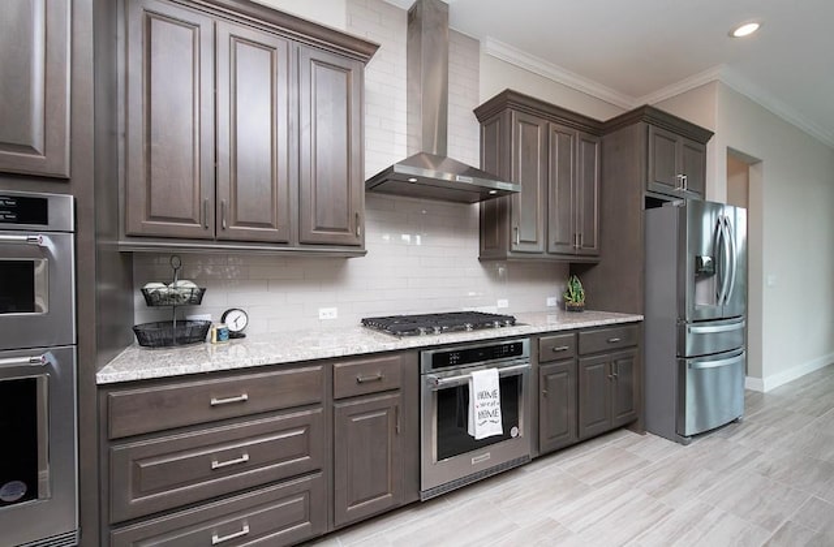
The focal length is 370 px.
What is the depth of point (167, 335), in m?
1.720
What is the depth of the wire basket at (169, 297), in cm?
172.4
